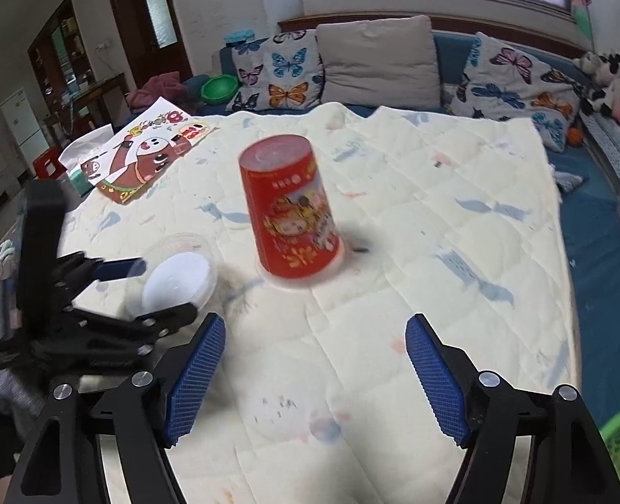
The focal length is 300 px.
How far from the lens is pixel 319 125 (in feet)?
1.559

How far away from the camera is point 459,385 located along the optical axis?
70 millimetres

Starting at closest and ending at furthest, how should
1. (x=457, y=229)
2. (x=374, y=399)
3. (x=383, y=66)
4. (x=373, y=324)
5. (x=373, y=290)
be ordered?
(x=374, y=399)
(x=373, y=324)
(x=373, y=290)
(x=457, y=229)
(x=383, y=66)

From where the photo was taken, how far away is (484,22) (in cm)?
112.9

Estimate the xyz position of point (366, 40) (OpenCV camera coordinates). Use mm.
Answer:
(266, -1010, 1165)

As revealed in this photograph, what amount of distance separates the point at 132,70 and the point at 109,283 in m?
2.936

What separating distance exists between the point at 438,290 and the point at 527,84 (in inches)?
52.00

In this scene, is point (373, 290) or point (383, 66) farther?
point (383, 66)

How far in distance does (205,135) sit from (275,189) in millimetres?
432

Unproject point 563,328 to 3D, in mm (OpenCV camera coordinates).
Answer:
(217, 69, 183)

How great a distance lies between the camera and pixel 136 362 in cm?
15.7

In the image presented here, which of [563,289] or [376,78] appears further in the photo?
[376,78]

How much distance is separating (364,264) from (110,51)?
10.932 ft

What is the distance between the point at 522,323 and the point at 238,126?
22.25 inches

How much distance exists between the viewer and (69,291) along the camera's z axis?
17.8 centimetres

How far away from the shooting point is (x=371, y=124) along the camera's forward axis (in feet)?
1.493

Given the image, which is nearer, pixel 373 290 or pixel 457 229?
pixel 373 290

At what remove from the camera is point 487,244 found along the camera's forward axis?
262 millimetres

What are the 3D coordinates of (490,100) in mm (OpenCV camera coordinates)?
(796, -663, 1027)

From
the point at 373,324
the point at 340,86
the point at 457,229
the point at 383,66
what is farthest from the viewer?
the point at 340,86

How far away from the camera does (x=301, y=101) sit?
4.645 feet

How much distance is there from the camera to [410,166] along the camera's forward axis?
36.7 centimetres

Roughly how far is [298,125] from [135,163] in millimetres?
322
